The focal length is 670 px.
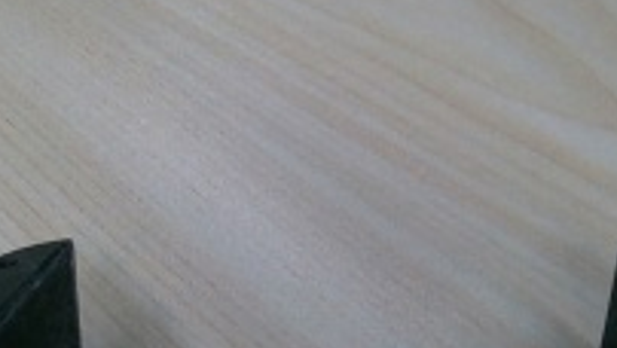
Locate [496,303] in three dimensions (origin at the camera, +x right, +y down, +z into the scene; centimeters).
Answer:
(3.1, 2.1, 10.9)

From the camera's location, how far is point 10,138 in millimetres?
122

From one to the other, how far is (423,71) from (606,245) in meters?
0.05

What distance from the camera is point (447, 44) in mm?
140

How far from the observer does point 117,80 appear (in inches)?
5.16

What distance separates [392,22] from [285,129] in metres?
0.04

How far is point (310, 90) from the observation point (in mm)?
132

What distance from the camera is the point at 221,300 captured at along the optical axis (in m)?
0.11

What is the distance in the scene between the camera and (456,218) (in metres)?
0.12

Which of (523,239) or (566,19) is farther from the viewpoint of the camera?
(566,19)

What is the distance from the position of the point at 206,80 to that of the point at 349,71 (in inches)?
1.12

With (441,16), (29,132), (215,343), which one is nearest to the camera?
(215,343)

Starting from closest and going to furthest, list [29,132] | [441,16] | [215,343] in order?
[215,343] → [29,132] → [441,16]

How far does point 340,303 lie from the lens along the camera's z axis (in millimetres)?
107

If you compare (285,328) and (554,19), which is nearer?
(285,328)

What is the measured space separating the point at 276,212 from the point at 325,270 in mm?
14

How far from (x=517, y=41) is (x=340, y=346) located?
76 mm

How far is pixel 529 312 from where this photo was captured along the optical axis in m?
0.11

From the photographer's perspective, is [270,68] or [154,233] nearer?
[154,233]

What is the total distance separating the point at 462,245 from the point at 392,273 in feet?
0.04

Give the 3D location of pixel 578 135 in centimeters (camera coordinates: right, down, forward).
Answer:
(5.1, -0.7, 12.9)

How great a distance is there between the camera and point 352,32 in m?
0.14

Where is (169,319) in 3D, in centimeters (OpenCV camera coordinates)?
(-2.2, 2.3, 10.5)
